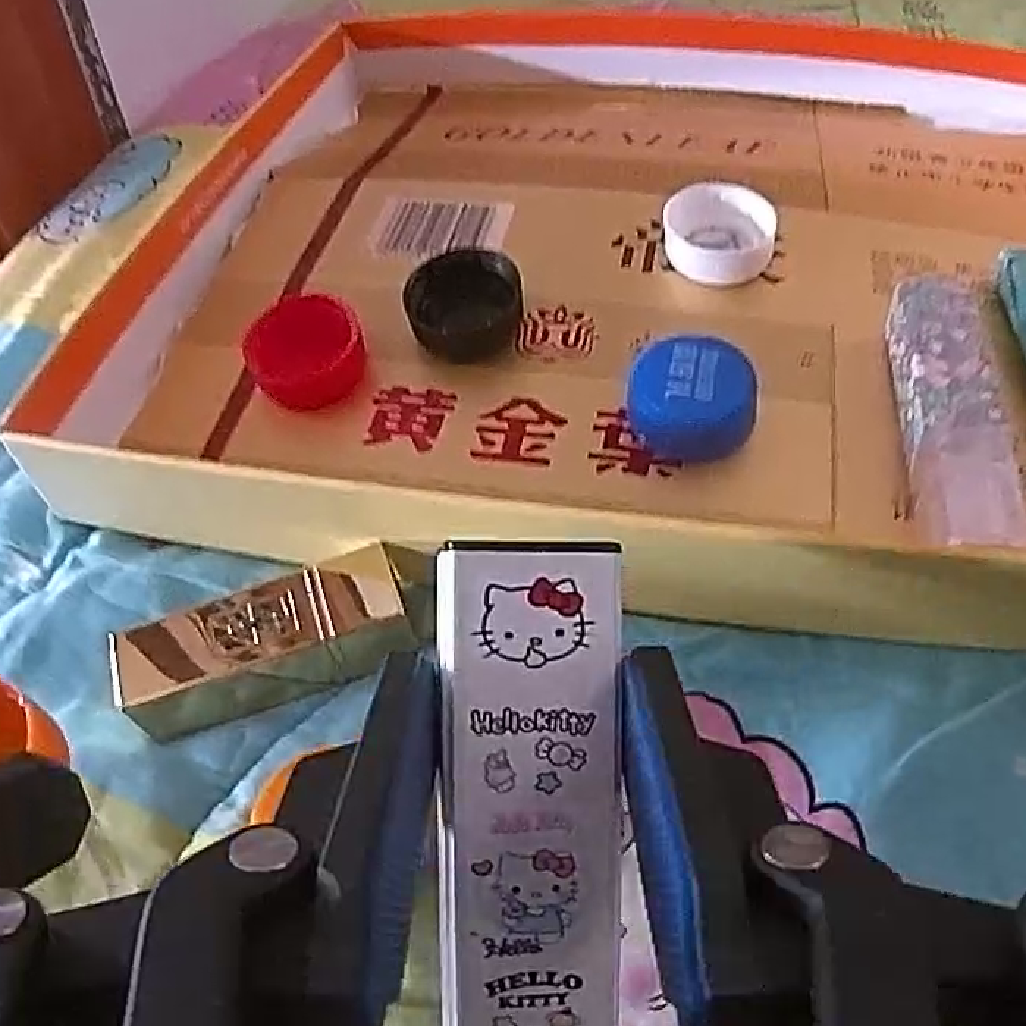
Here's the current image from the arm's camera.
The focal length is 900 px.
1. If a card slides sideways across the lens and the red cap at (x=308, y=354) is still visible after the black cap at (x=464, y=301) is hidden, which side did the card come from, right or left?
right
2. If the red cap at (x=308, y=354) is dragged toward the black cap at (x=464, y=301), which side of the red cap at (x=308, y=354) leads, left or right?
right
